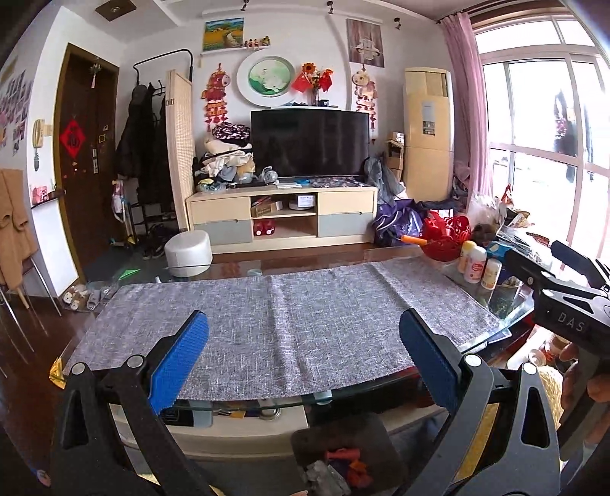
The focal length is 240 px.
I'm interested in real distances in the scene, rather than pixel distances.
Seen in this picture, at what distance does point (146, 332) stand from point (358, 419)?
0.504 meters

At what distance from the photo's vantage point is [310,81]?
179.8 centimetres

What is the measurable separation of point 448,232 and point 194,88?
232.8 centimetres

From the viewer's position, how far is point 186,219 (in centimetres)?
158.9

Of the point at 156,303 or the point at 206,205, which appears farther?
the point at 206,205

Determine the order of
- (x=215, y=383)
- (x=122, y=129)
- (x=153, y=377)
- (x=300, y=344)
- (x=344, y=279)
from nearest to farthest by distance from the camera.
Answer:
(x=153, y=377) → (x=215, y=383) → (x=300, y=344) → (x=344, y=279) → (x=122, y=129)

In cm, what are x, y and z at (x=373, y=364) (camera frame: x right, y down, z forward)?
(11.9, 20.9, 36.3)

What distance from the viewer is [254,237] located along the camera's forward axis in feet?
6.017

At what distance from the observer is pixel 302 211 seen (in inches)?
72.30

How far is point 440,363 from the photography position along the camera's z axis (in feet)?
0.226

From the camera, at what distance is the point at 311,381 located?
338mm

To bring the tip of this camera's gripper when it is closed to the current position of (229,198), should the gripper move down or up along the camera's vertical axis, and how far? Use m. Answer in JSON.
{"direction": "up", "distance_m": 0.382}

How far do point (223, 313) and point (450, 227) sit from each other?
0.788m

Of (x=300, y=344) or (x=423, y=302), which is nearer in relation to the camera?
(x=300, y=344)

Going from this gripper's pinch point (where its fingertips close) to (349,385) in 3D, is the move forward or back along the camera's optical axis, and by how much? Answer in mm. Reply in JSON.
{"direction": "forward", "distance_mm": 197}

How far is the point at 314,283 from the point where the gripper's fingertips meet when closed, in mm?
503

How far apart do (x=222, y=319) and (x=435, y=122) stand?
220.5 centimetres

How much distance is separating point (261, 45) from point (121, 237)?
2.376 metres

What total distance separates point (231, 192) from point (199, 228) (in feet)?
1.215

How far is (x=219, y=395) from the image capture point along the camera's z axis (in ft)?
0.990

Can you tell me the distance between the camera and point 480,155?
4.863ft

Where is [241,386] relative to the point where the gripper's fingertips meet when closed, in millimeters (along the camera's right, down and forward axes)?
(-105, 194, 194)

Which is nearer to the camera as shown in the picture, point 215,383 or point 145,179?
point 215,383

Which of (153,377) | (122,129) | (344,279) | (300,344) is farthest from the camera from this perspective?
(122,129)

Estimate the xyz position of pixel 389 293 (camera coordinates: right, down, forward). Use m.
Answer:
(0.214, 0.123, 0.571)

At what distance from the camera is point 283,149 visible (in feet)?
6.333

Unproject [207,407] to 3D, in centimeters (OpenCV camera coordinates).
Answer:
(-15.3, 25.2, 27.9)
